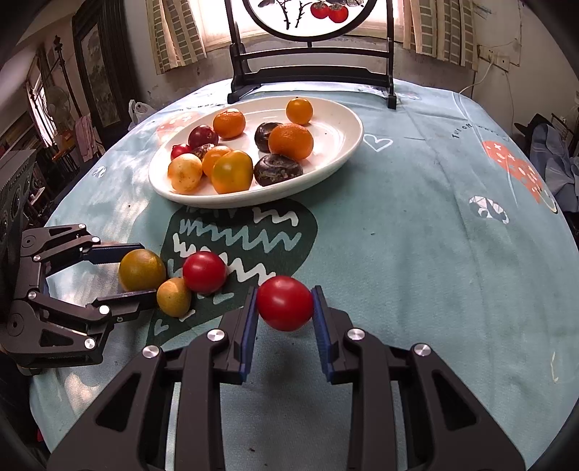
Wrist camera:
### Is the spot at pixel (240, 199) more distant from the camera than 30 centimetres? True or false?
False.

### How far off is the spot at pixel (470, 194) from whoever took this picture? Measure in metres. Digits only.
0.159

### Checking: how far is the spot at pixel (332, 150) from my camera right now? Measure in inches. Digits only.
8.9

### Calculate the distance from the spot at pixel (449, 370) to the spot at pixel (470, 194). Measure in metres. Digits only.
0.188

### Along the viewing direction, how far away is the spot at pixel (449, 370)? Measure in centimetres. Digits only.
4.9

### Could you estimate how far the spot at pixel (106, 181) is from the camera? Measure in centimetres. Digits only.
28.2

